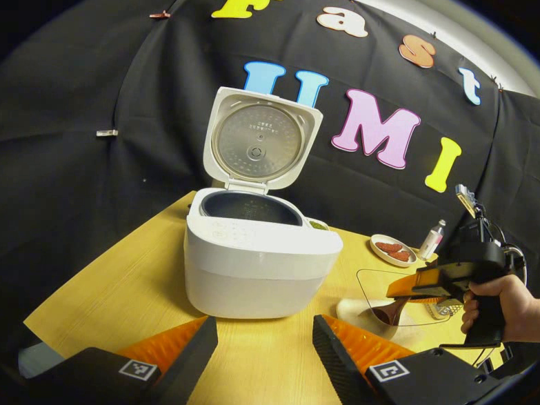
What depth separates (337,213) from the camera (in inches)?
35.89

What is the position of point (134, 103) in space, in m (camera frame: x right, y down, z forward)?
(-0.552, -0.483, 0.706)

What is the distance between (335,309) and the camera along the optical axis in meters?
0.40

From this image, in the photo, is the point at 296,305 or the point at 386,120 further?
the point at 386,120

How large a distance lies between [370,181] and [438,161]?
15.74 inches

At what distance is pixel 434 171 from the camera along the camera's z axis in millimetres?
825

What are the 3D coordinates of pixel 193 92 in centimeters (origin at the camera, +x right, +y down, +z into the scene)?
(-29.7, -50.6, 74.4)

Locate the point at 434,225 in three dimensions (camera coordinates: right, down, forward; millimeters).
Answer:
(863, 113, 917)

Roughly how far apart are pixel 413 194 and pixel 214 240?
3.164 feet

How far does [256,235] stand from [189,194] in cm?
65.3

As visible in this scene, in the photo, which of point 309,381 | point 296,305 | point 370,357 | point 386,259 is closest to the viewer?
point 370,357

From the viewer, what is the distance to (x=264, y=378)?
0.704 feet

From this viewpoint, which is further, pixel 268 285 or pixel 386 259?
pixel 386 259

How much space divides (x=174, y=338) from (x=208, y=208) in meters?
0.34

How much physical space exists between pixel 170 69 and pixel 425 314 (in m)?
1.29

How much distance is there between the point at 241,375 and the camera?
8.38 inches

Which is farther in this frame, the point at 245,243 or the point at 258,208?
the point at 258,208

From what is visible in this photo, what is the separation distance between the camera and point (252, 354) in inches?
10.04

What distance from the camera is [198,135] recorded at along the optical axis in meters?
0.81

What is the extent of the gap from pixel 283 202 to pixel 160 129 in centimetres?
65.0

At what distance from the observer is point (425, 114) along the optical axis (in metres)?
0.73

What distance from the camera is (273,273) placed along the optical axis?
0.27m

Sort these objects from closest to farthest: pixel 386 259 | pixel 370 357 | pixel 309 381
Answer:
pixel 370 357 < pixel 309 381 < pixel 386 259
